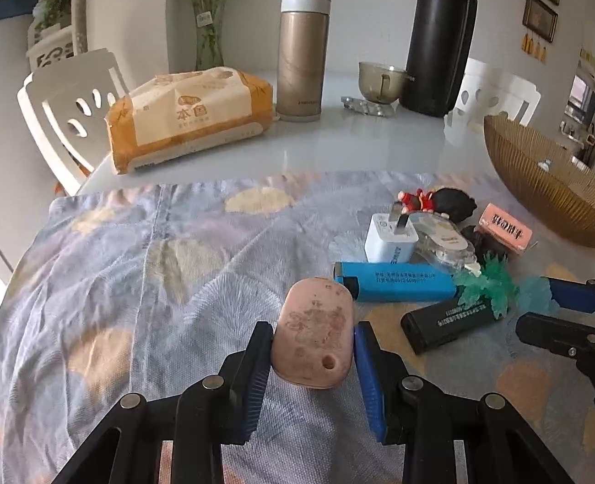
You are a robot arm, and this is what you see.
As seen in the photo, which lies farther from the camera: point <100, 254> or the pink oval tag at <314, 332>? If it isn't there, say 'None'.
Point <100, 254>
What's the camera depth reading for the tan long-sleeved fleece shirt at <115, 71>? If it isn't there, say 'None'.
None
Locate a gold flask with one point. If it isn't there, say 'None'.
<303, 57>
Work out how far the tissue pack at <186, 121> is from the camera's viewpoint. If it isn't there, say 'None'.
0.27 m
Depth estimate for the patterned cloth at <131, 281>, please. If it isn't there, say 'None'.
0.16 m
